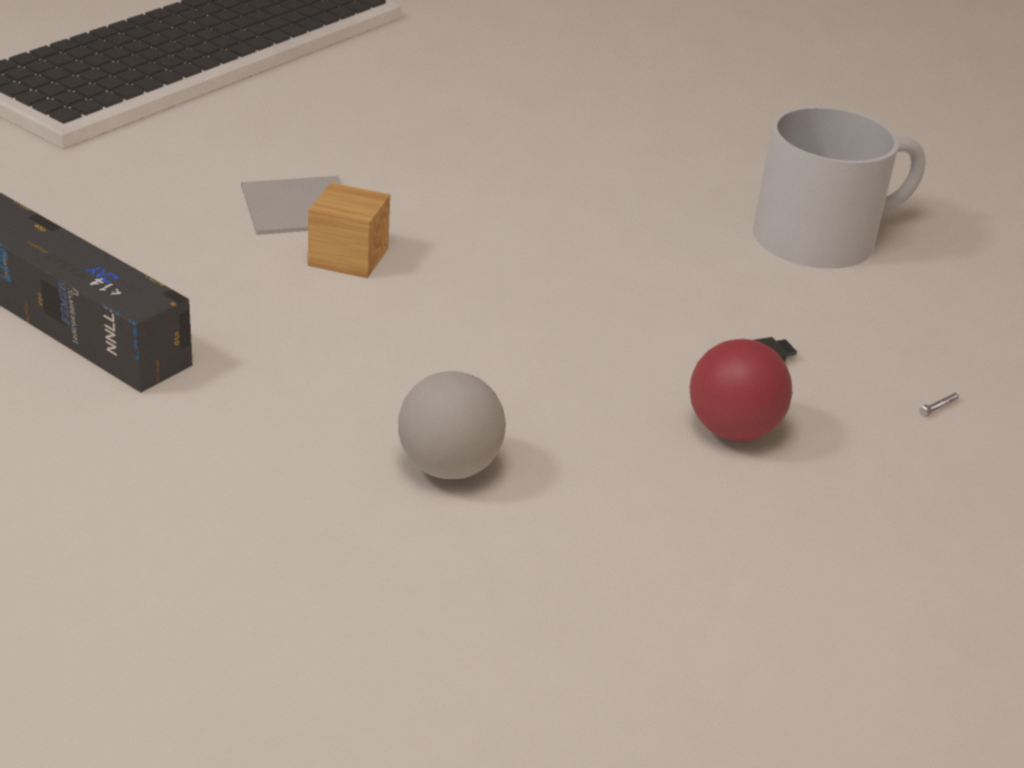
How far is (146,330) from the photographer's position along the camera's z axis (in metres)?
0.843

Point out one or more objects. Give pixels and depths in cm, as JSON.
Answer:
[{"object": "ball", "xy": [451, 425], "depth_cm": 78.4}, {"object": "mug", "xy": [828, 192], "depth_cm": 100.1}]

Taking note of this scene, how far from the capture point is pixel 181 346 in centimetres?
87.1

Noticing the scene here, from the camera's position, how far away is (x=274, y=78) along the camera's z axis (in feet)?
3.971

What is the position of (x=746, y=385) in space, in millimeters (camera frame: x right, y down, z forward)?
(126, 1, 831)

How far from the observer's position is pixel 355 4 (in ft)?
4.272

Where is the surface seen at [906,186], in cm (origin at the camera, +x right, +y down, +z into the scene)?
(27.2, -13.6, 106.9)

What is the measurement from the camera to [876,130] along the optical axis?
1.044 m

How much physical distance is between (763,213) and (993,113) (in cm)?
32.9

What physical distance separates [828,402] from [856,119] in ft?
0.804

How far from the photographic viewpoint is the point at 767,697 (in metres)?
0.708

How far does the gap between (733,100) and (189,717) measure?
752 mm

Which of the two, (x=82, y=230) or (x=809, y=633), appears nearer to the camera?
(x=809, y=633)

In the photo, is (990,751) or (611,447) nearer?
(990,751)

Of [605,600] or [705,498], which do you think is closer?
[605,600]

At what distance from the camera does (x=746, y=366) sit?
83.4 centimetres

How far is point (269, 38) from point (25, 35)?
197mm

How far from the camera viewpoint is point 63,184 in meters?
1.047
